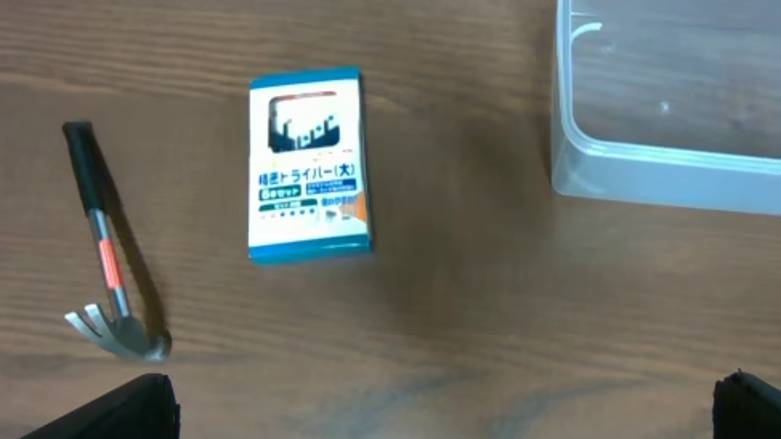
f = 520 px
- Tell me whether the container at (764,42) sits left of the fingers.
- no
- Along the gripper's pointing direction, how far is the fingertip plane from the box at (310,223)?
- roughly 0.226 meters
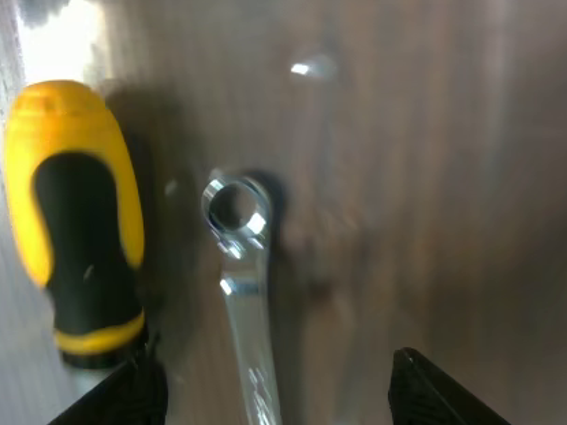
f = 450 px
- Tell me whether the yellow-and-black screwdriver handle at (68,171) sits left of the fingers.
- yes
- Along the gripper's pointing direction, how far is the fingertip plane from the yellow-and-black screwdriver handle at (68,171)?
- roughly 0.023 meters
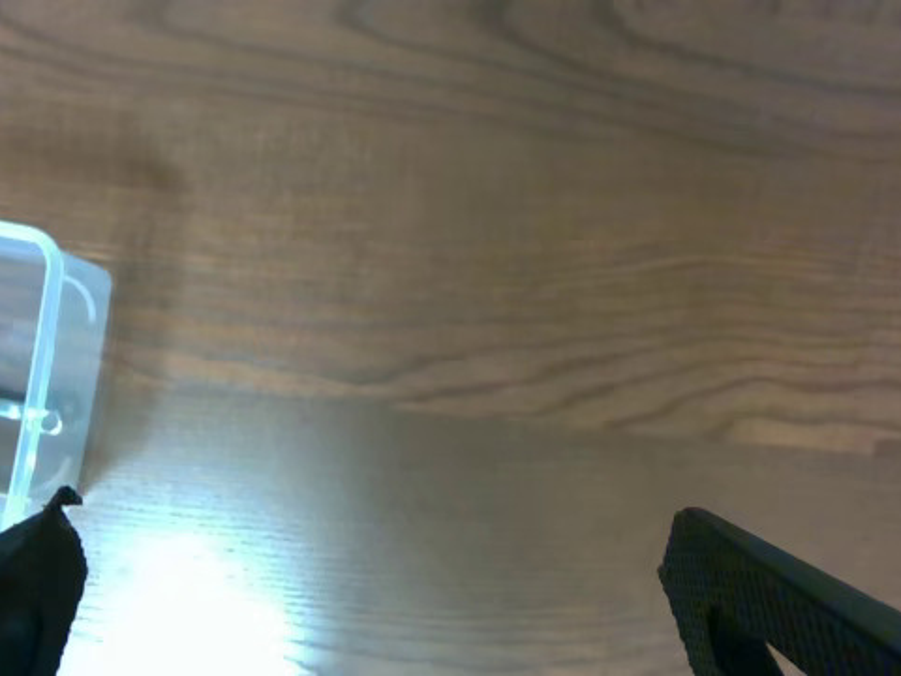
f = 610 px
- Tell me whether the container at (17,299) sits left of the fingers.
- yes
- Along the gripper's pointing direction, how far is the fingertip plane from the container at (17,299)?
- roughly 0.302 meters
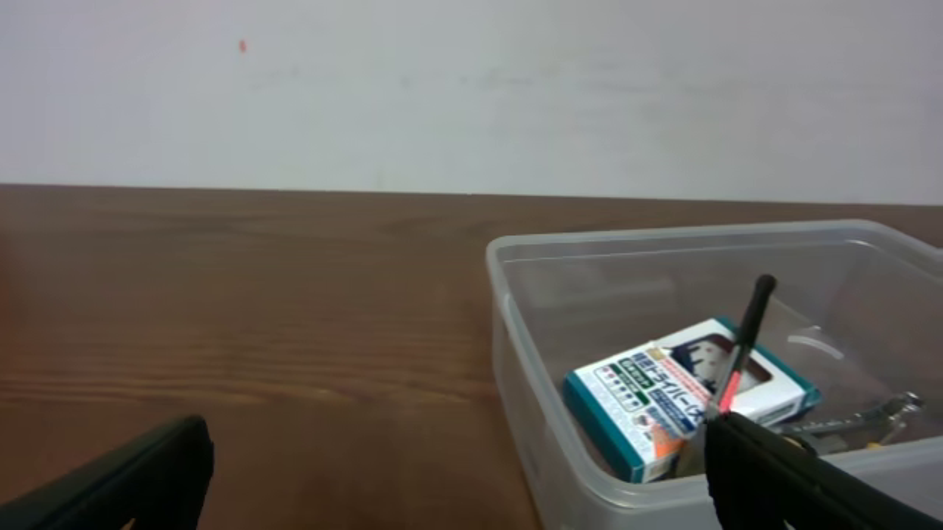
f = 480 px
- Tell me whether the container at (600,289) sits left of the fingers.
- no
- Along the gripper's pointing direction, how far is the fingertip plane from the container at (600,289)?
- roughly 0.234 meters
